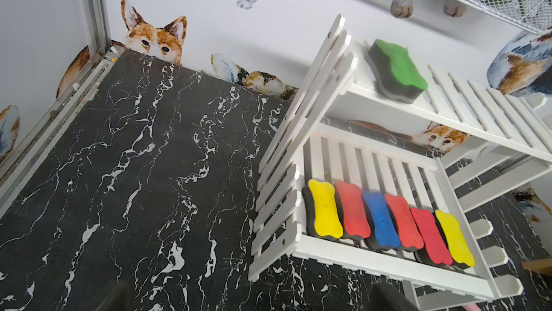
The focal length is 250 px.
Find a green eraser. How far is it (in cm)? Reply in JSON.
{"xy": [400, 81], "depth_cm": 22.7}
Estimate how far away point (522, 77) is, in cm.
57.9
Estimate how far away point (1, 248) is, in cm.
31.9
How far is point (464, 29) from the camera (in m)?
0.519
